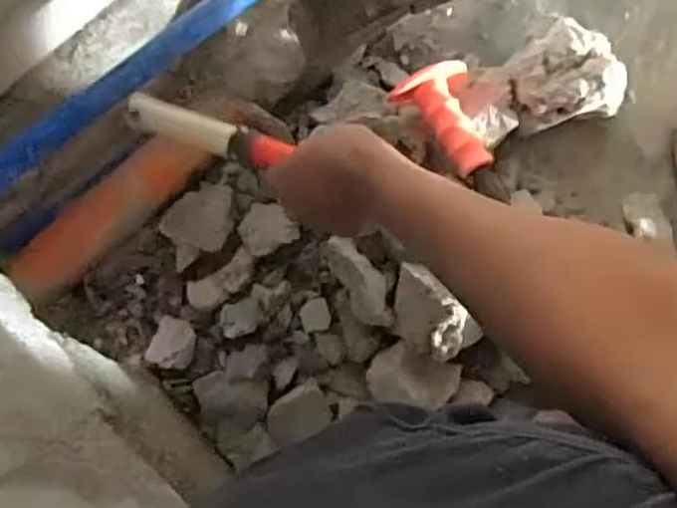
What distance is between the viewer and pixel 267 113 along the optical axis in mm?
611

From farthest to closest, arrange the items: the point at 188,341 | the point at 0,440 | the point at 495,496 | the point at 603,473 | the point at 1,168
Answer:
the point at 188,341
the point at 1,168
the point at 0,440
the point at 603,473
the point at 495,496

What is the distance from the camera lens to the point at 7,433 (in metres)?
0.272

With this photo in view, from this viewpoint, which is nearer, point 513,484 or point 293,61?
point 513,484

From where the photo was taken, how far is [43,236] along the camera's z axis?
59.0 cm

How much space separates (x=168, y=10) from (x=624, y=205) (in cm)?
44.0

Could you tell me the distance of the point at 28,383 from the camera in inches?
13.25

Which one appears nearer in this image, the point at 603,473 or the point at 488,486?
the point at 488,486

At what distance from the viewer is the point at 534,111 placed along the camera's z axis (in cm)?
61.2

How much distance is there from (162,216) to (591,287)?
430mm

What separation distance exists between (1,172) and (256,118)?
0.792 feet

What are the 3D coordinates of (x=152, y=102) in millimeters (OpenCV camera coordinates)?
(-148, -121, 543)

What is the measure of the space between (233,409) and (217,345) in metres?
0.058

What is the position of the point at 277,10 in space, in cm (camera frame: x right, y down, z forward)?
(-5.0, -19.8, 55.3)

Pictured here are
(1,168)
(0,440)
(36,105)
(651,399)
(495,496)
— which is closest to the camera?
(495,496)

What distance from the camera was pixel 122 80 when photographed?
44.3cm

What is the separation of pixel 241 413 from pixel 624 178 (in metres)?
0.417

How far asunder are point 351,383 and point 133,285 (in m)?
0.220

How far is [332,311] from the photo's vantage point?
60.1 cm

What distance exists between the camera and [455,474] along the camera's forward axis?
17.7cm

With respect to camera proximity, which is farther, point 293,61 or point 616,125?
point 616,125

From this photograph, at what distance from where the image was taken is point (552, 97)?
0.599m

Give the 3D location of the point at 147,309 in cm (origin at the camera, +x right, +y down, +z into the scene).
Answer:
(-17.4, 5.0, 62.3)
